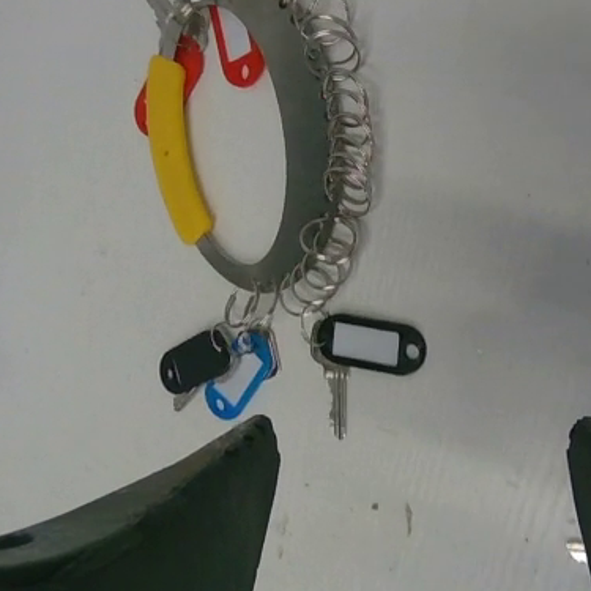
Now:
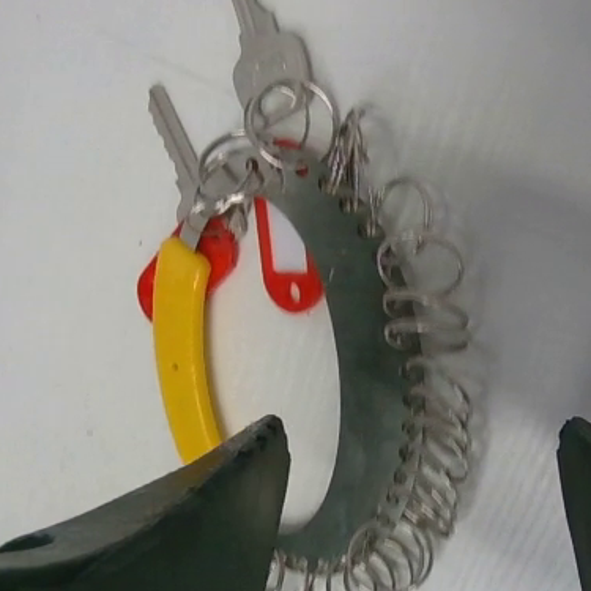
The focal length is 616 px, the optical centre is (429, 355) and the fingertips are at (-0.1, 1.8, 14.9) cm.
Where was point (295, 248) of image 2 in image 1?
[241, 38]
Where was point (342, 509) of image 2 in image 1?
[293, 224]
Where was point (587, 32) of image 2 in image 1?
out of view
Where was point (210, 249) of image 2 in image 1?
[184, 59]
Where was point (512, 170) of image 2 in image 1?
out of view
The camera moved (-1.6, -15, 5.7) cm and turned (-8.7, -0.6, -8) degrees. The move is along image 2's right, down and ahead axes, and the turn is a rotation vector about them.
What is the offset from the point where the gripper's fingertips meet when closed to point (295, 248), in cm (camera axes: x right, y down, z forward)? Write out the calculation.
Match in image 1: (241, 38)
Lens distortion: small
With the camera's turn undone = (241, 38) rotated by (8.7, 0.6, 8) degrees = (287, -116)
Parallax in y = -116 − 248 = -364 px
Pixels from centre = -116 − 355 = -471 px
Depth = (focal length × move down − pixels from centre × move ahead) ÷ parallax = (616 × (-15) − (-471) × 5.7) ÷ (-364) = (-9240 − (-2684.7)) ÷ (-364) = -6555.3 ÷ (-364) = 18.0 cm
Right of the camera = (x − centre x) × depth ÷ focal length = (295 − 429) × 18.0 ÷ 616 = -3.9 cm
Down from the camera = (y − centre y) × depth ÷ focal length = (248 − 355) × 18.0 ÷ 616 = -3.1 cm
Offset = (right, down, depth) − fingertips = (-3.9, -3.1, 18.0) − (-0.1, 1.8, 14.9) = (-3.8, -4.9, 3.1) cm
Is that point where the fingertips would close? no
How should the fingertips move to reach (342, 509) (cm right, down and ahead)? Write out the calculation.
Match in image 1: (293, 224)
Lens distortion: small
With the camera's turn undone = (293, 224) rotated by (8.7, 0.6, 8) degrees = (321, 104)
Parallax in y = 104 − 509 = -405 px
Pixels from centre = 104 − 355 = -251 px
Depth = (focal length × move down − pixels from centre × move ahead) ÷ parallax = (616 × (-15) − (-251) × 5.7) ÷ (-405) = (-9240 − (-1430.7)) ÷ (-405) = -7809.3 ÷ (-405) = 19.3 cm
Right of the camera = (x − centre x) × depth ÷ focal length = (342 − 429) × 19.3 ÷ 616 = -2.7 cm
Down from the camera = (y − centre y) × depth ÷ focal length = (509 − 355) × 19.3 ÷ 616 = 4.8 cm
Offset = (right, down, depth) − fingertips = (-2.7, 4.8, 19.3) − (-0.1, 1.8, 14.9) = (-2.6, 3.0, 4.4) cm
Is that point where the fingertips would close? no
